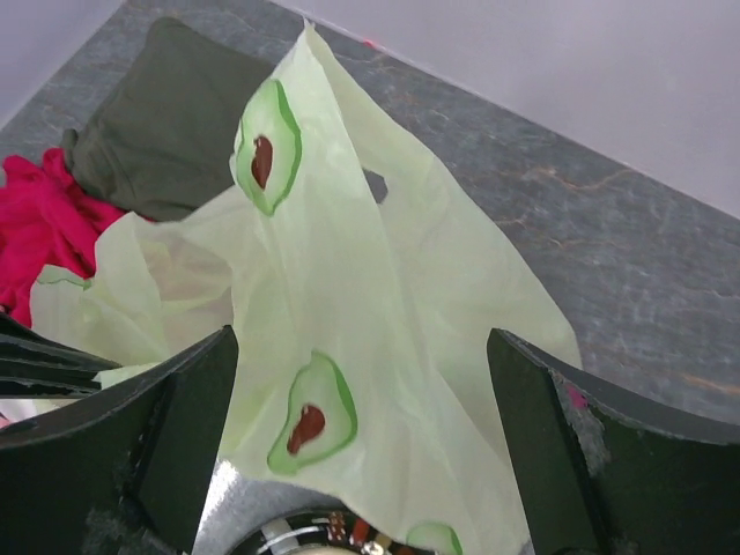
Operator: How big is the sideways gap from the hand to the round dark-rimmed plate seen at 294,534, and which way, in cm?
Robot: Something like 6.0 centimetres left.
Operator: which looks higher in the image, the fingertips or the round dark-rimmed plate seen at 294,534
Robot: The fingertips are higher in the image.
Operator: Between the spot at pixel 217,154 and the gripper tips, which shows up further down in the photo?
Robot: In the photo, the gripper tips appear further down.
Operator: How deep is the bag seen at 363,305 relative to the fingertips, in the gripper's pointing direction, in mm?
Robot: Still 29 millimetres.
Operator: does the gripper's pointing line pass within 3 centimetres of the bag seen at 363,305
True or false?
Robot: true
